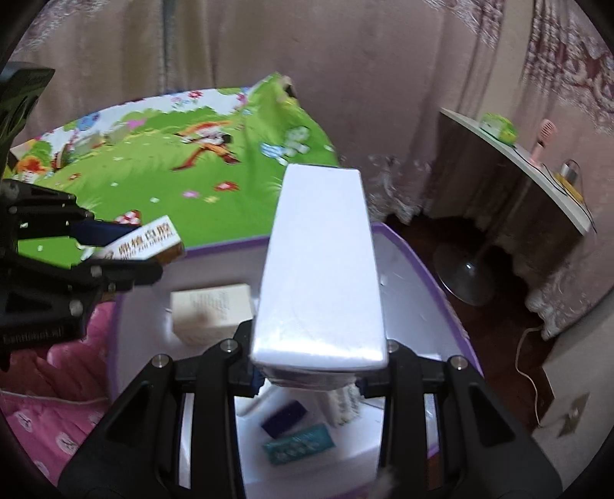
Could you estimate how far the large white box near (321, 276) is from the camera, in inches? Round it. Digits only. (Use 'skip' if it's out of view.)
3

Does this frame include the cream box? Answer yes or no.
yes

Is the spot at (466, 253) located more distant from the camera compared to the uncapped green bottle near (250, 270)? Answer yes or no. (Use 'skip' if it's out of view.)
skip

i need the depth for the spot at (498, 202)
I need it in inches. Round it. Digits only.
42

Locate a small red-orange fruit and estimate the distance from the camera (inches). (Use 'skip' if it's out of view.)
skip

